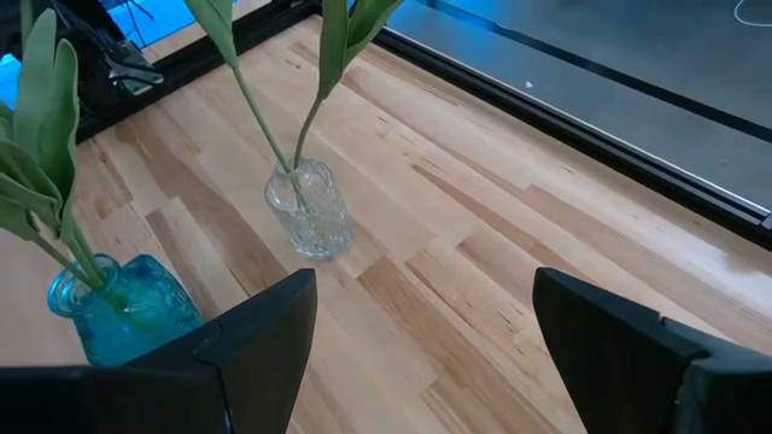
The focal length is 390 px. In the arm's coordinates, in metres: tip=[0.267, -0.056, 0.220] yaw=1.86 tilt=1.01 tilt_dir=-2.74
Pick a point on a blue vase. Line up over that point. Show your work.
Blue vase: pixel (133, 315)
Where the gripper would land: (457, 426)
Gap right in the image ≈ -0.221 m
Gap up in the image ≈ 0.059 m
Image right, in the arm's axes = (cos(yaw), sin(yaw)) = (cos(1.86), sin(1.86)) = (-0.285, 0.958)
Image up, in the arm's axes = (-sin(yaw), cos(yaw)) = (-0.958, -0.285)
Move = gap right * image right + gap up * image up = -0.221 * (-0.285, 0.958) + 0.059 * (-0.958, -0.285) = (0.006, -0.229) m
Target = tip + move = (0.267, -0.056) + (0.006, -0.229) = (0.273, -0.285) m
Distance to move = sqrt(0.006^2 + (-0.229)^2) = 0.229 m
Lined up before moving (within 0.02 m)? 0.229 >= 0.02, so no
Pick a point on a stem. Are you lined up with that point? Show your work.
Stem: pixel (317, 101)
Where the gripper would land: (457, 426)
Gap right in the image ≈ -0.074 m
Gap up in the image ≈ 0.175 m
Image right, in the arm's axes = (cos(yaw), sin(yaw)) = (cos(1.86), sin(1.86)) = (-0.285, 0.958)
Image up, in the arm's axes = (-sin(yaw), cos(yaw)) = (-0.958, -0.285)
Move = gap right * image right + gap up * image up = -0.074 * (-0.285, 0.958) + 0.175 * (-0.958, -0.285) = (-0.147, -0.121) m
Target = tip + move = (0.267, -0.056) + (-0.147, -0.121) = (0.120, -0.177) m
Distance to move = sqrt((-0.147)^2 + (-0.121)^2) = 0.190 m
Lined up (within 0.02 m)? 0.190 >= 0.02, so no
